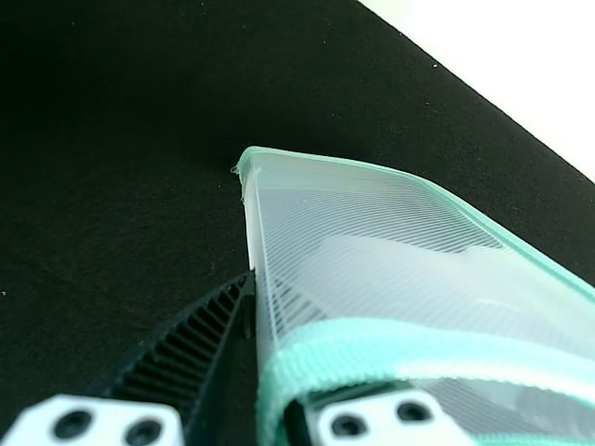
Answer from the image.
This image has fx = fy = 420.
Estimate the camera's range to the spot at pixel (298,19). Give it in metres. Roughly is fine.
About 0.29 m.
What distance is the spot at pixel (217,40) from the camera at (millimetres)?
About 273 mm.
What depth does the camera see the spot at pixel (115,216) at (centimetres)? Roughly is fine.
About 24 cm.
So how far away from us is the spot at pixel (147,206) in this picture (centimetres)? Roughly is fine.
About 24 cm.
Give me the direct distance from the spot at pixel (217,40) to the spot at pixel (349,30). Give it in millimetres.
About 98 mm.
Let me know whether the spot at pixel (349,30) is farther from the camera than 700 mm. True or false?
False.
